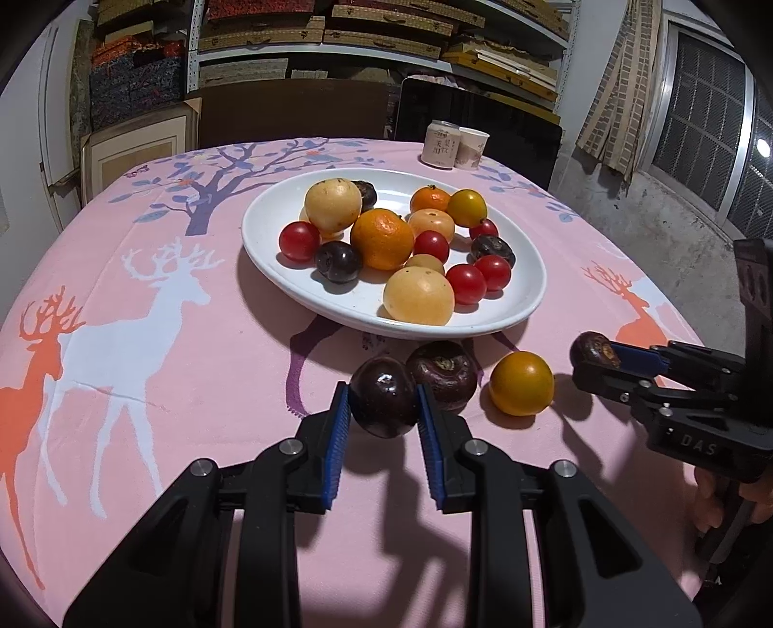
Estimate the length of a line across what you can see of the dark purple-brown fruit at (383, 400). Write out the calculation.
Physical size ≈ 3.2 cm
Endpoints: (376, 357), (390, 437)
Apparent size = √((390 − 376)² + (437 − 357)²) = 81 px
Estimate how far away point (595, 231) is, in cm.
41.4
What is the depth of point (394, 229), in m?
0.201
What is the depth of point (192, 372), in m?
0.145
